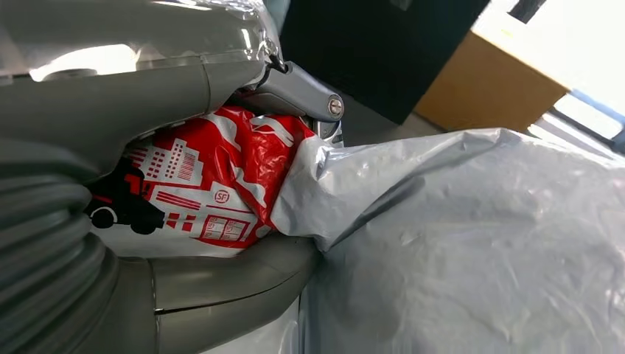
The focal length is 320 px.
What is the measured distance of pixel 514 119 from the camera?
1.158ft
